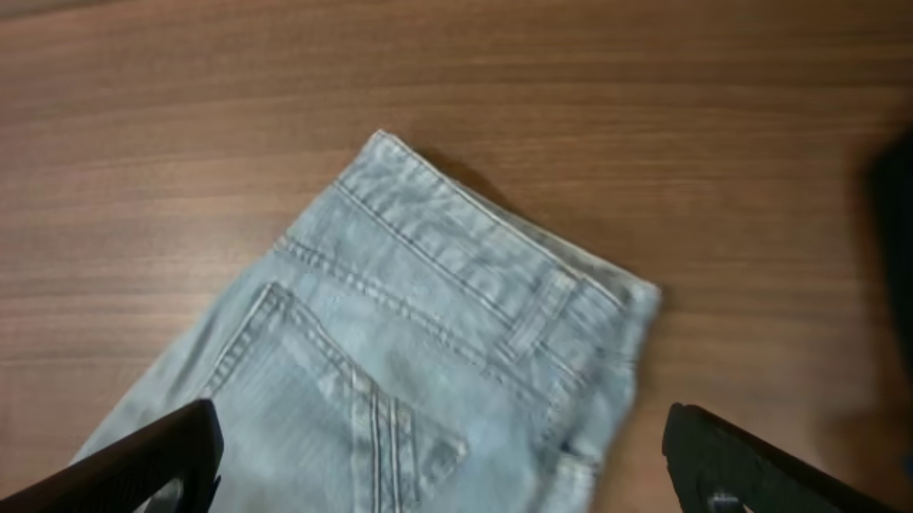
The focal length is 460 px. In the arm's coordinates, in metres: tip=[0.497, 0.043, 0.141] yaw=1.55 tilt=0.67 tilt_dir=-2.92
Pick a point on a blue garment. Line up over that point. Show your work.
Blue garment: pixel (407, 356)
Going straight down, the gripper lands at: (502, 387)
Error right in the picture ≈ -0.045 m
Error up in the picture ≈ 0.014 m
Picture right, in the arm's axes = (cos(yaw), sin(yaw)) = (cos(1.55), sin(1.55)) = (0.021, 1.000)
Picture up, in the arm's axes = (-sin(yaw), cos(yaw)) = (-1.000, 0.021)
Move = error right × picture right + error up × picture up = -0.045 × (0.021, 1.000) + 0.014 × (-1.000, 0.021) = (-0.015, -0.045) m
Target = tip + move = (0.497, 0.043) + (-0.015, -0.045) = (0.482, -0.002) m
Distance to move = √((-0.015)² + (-0.045)²) = 0.047 m
Lined up before moving (within 0.02 m)? 0.047 ≥ 0.02, so no
